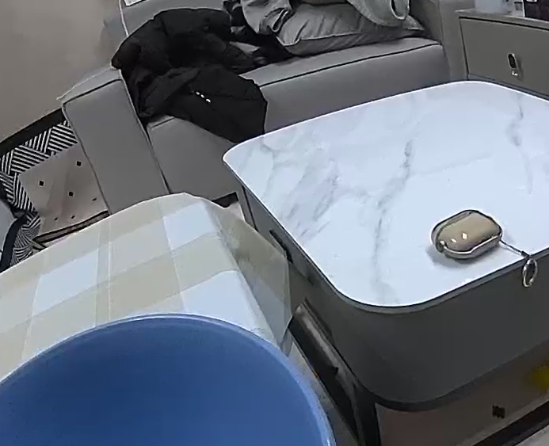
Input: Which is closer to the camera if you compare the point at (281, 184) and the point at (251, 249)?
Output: The point at (251, 249).
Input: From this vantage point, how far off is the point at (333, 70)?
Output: Roughly 154.2 centimetres.
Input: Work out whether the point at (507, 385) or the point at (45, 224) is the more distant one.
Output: The point at (45, 224).
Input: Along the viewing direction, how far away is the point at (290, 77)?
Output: Roughly 153.0 centimetres.
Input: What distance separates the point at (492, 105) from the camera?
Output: Roughly 92.3 centimetres.
